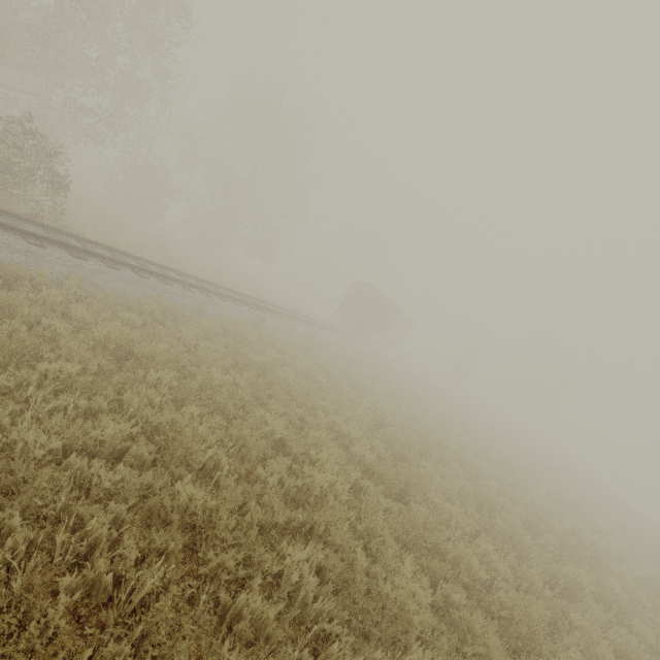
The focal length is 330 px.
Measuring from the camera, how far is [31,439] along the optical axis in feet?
11.4

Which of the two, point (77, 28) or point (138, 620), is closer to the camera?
point (138, 620)

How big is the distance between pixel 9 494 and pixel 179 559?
1.77 meters

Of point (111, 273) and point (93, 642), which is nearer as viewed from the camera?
point (93, 642)

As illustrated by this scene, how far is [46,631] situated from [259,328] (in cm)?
1261

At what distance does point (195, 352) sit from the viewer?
29.6ft

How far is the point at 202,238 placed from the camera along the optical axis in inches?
1259

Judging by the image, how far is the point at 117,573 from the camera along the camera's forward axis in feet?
10.3

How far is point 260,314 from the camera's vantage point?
55.2ft

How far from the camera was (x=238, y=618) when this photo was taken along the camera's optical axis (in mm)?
3414

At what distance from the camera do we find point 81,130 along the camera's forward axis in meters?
18.7

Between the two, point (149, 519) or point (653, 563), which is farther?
point (653, 563)

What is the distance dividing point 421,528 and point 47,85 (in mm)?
23287

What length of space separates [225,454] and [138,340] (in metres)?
3.06

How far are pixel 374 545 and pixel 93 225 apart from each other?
18379 mm

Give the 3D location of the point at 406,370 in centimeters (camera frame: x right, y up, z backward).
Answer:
(718, -381, -3086)

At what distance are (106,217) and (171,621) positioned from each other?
75.8ft

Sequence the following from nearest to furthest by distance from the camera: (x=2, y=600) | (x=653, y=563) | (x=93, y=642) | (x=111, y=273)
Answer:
(x=2, y=600) < (x=93, y=642) < (x=111, y=273) < (x=653, y=563)

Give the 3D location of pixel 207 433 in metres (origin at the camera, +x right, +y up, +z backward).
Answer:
(-2.05, -1.74, -5.53)

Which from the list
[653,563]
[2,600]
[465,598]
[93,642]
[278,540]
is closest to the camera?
[2,600]

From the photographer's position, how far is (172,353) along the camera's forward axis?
24.2ft

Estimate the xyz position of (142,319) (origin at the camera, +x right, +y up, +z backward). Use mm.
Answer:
(-5118, 296, -9023)

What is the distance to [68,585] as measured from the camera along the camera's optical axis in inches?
112
